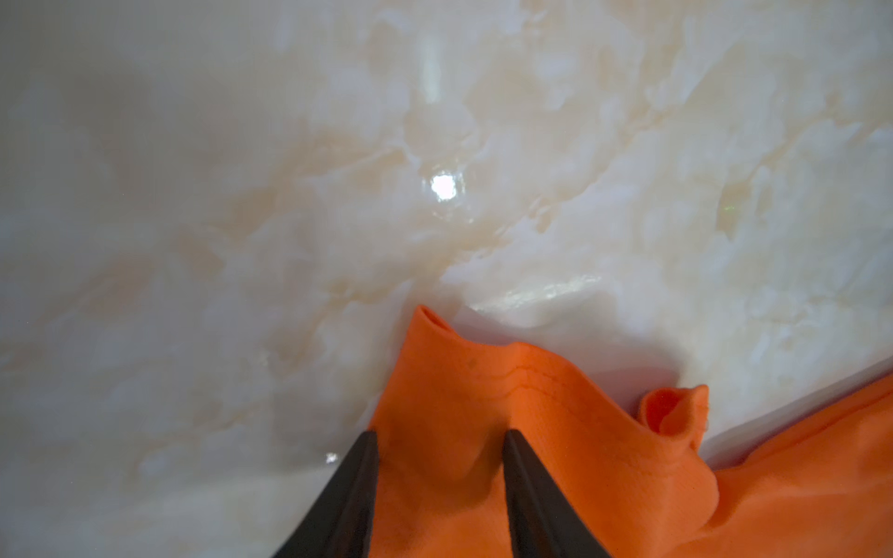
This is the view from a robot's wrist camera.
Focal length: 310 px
Please report the left/right offset of the cloth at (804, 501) from the gripper.
[A] right: 6.6 inches
[B] left: 6.6 inches
Answer: A
